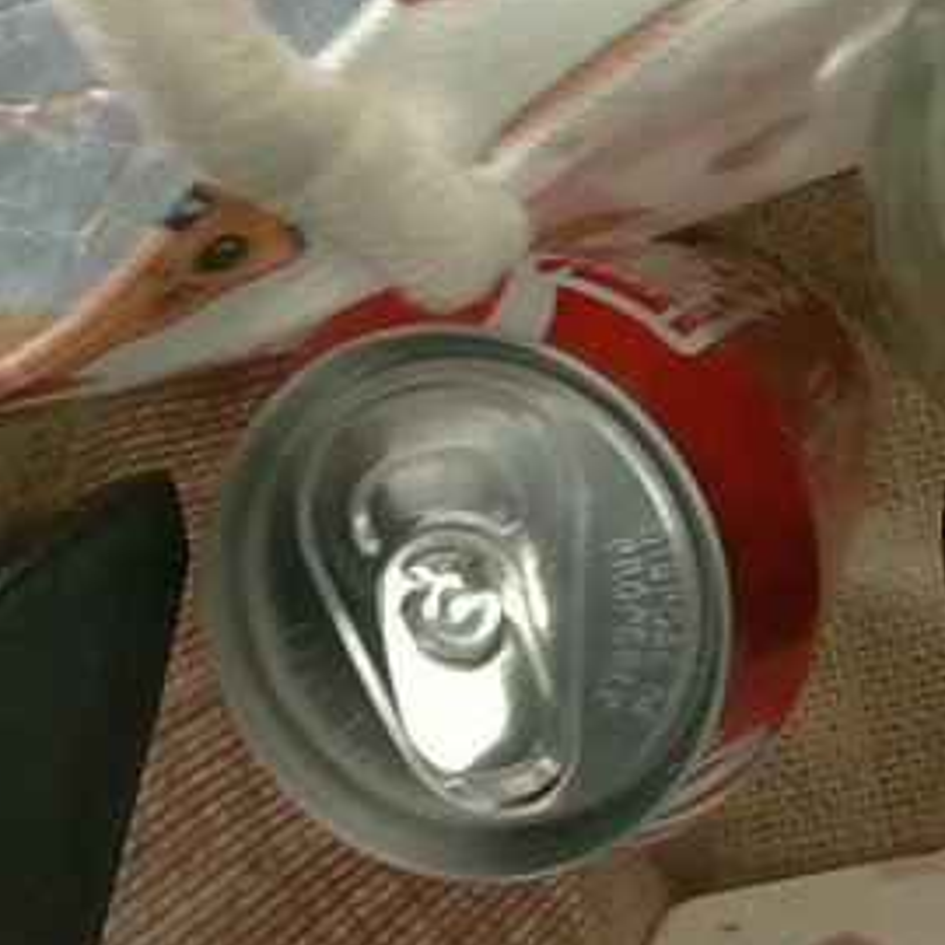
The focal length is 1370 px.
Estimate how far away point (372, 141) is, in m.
0.09
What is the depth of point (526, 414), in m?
0.13
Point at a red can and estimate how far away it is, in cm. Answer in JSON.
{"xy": [530, 540], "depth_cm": 12.6}
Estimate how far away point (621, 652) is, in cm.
12.4
